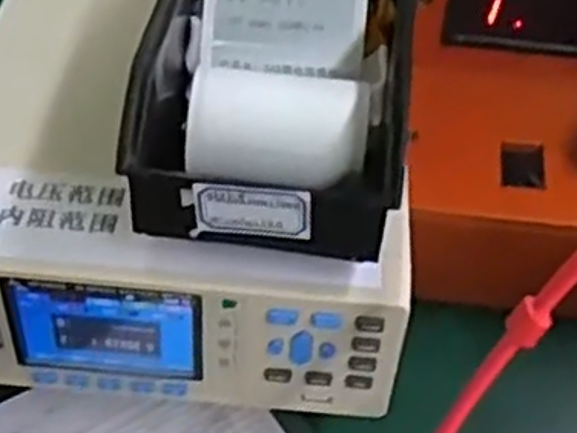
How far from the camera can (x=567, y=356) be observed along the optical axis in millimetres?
503

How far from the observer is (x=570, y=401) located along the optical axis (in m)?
0.504

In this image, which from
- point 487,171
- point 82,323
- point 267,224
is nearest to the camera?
point 267,224

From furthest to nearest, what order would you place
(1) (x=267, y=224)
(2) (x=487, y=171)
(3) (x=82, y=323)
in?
(2) (x=487, y=171) → (3) (x=82, y=323) → (1) (x=267, y=224)

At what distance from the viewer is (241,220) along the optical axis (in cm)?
36.5

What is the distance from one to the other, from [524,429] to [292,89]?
235 mm

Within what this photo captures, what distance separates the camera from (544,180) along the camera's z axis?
48.4 cm

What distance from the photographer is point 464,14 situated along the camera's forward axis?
51.2 cm

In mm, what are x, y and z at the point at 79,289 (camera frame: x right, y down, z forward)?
(-84, 29, 389)

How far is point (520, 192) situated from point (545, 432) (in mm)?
129

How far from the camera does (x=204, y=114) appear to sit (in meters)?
0.384

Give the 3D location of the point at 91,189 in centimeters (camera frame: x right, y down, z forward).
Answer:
(-8.4, -1.1, 41.4)

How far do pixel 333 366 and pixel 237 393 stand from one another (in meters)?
0.049

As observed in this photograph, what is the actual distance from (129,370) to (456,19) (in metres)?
0.251

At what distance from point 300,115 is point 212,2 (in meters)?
0.077

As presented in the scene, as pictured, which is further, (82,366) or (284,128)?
(82,366)

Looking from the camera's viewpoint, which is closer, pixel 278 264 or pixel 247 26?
pixel 278 264

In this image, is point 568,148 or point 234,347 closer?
point 234,347

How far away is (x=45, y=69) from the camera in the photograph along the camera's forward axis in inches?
18.54

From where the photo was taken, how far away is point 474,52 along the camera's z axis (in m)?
0.519

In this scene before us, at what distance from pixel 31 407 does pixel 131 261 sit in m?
0.132

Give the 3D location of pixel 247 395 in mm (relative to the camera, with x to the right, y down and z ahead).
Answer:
(-18, 79, 426)

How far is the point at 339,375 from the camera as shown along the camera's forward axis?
411 mm
